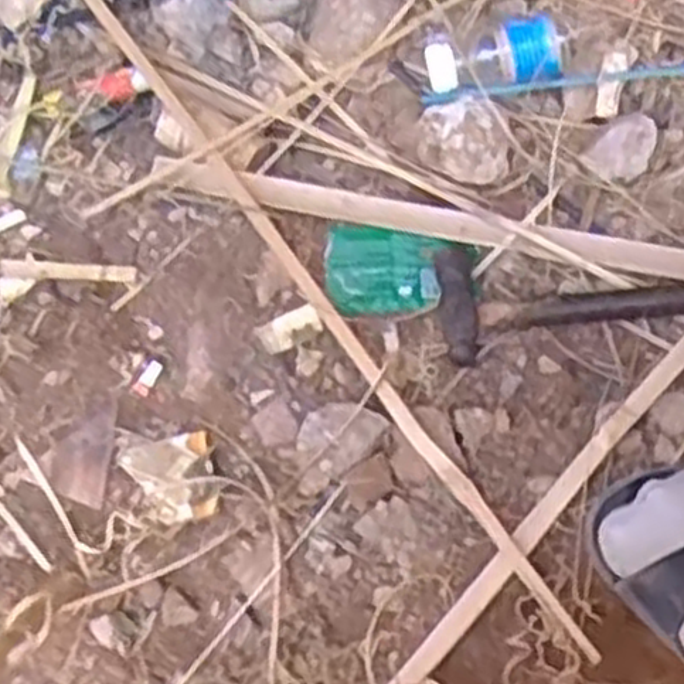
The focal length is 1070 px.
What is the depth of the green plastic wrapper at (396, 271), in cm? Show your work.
Edge pixels: (324, 248), (451, 248)
Real size ≈ 8.2 cm
Apparent size = 451 − 324 = 127 px
Depth = focal length × real size ÷ apparent size = 1070 × 8.2 ÷ 127 = 69.1 cm
